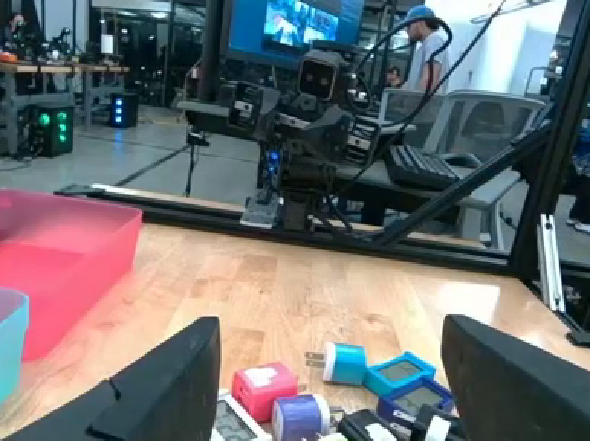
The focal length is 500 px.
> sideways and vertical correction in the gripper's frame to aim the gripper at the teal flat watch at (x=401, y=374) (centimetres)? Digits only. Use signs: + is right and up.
9.0, -19.5
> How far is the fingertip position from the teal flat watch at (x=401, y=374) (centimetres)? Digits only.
34.4
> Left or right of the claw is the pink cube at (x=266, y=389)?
left
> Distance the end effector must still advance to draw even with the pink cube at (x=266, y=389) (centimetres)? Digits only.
20.8
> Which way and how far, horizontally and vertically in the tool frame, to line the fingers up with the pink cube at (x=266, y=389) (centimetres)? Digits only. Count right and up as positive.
-2.3, -16.7
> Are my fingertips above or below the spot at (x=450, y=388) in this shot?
above
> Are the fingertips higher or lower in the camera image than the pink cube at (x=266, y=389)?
higher
